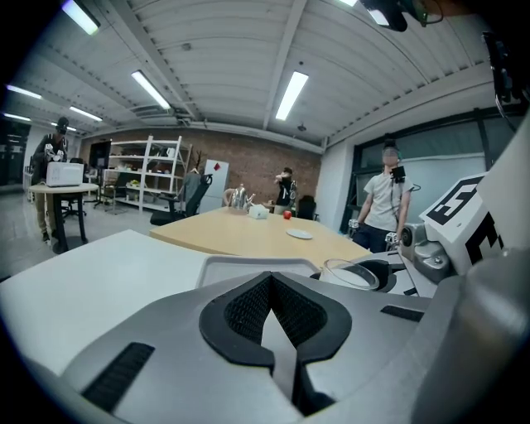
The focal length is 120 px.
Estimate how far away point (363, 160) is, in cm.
239.9
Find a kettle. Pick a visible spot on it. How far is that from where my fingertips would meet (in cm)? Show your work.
Where the fingertips would meet: at (277, 268), depth ≈ 11.0 cm
Kettle: at (240, 202), depth ≈ 95.8 cm
Forward = object depth - fingertip depth = 95.8 - 11.0 = 84.8 cm
Right of the fingertips ≈ -23.2 cm
Down from the fingertips ≈ -11.8 cm
Straight-line distance = sqrt(forward^2 + right^2 + down^2) = sqrt(84.8^2 + (-23.2)^2 + (-11.8)^2) = 88.7 cm
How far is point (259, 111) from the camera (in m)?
2.452
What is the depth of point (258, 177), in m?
3.406
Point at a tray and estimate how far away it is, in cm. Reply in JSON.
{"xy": [218, 268], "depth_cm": 22.6}
